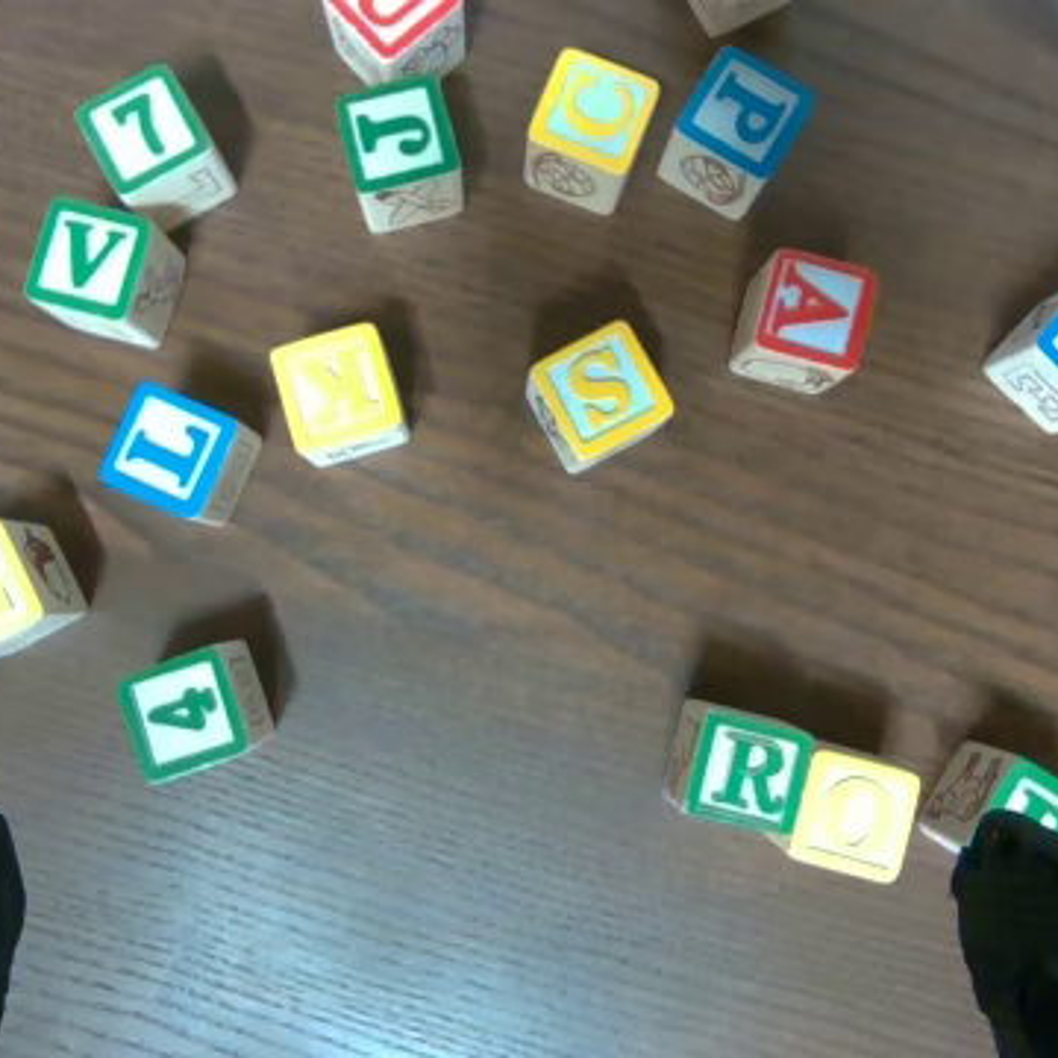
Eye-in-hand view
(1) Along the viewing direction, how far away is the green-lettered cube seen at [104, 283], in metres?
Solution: About 0.262 m
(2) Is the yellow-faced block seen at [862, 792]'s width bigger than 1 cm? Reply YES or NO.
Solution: YES
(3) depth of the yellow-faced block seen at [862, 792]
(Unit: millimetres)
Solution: About 250 mm
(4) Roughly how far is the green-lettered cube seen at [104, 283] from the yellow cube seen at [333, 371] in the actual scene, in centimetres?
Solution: About 6.9 cm
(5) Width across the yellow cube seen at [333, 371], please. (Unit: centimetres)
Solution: About 3.0 cm
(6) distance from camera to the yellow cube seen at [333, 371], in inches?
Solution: About 10.2 in
